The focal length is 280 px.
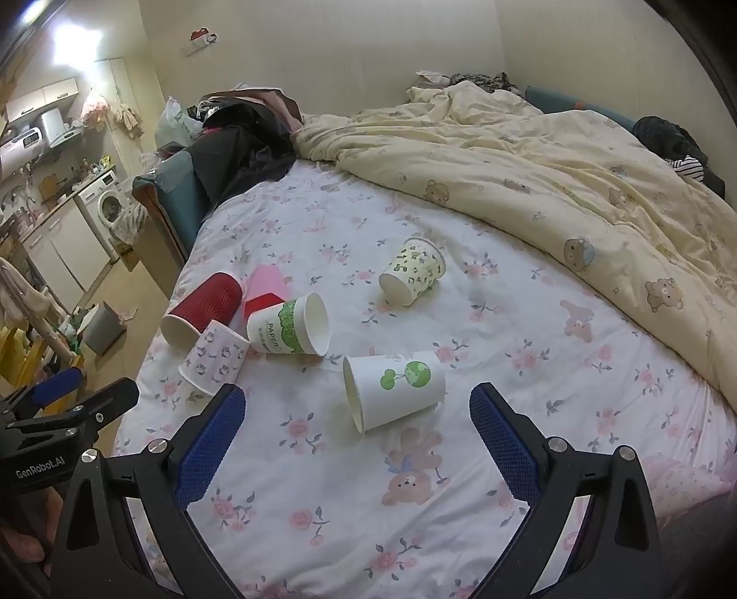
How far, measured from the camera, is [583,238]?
11.74 inches

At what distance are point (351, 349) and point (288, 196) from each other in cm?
49.0

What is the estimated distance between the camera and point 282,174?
80.9 centimetres

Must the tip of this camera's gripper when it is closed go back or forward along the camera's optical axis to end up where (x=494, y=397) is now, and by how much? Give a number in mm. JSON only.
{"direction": "back", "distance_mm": 33}

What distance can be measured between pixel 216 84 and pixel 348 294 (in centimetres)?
167.4

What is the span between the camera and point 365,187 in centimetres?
63.6

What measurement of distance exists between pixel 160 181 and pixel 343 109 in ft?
4.019

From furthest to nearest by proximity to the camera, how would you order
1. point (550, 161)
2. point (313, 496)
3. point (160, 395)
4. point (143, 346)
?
point (143, 346)
point (550, 161)
point (160, 395)
point (313, 496)

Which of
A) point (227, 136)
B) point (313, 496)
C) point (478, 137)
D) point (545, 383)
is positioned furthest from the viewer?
point (227, 136)

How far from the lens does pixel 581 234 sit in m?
0.305

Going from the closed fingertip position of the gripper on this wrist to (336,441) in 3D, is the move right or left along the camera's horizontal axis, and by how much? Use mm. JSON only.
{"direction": "left", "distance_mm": 21}

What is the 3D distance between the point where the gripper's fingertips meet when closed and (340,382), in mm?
181

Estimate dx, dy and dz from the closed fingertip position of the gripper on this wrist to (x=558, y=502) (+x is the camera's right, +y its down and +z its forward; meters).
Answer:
(0.047, 0.011, -0.087)

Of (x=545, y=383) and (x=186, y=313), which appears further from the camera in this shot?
(x=186, y=313)

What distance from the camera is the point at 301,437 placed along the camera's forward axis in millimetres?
262

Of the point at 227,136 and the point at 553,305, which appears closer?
the point at 553,305

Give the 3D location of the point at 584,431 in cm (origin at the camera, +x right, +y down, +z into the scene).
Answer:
(22.5, 12.3, 19.2)

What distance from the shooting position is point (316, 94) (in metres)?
1.235

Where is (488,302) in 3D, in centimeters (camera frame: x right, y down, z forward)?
(17.0, -0.5, 33.9)

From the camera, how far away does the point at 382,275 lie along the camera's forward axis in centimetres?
35.3

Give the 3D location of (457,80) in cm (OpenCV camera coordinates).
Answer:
(53.2, -119.5, 107.5)

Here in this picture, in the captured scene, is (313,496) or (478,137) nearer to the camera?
(313,496)

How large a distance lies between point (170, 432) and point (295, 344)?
193mm

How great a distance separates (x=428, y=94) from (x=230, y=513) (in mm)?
1499

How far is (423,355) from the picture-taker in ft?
0.822

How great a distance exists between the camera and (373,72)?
116.5cm

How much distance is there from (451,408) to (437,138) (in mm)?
706
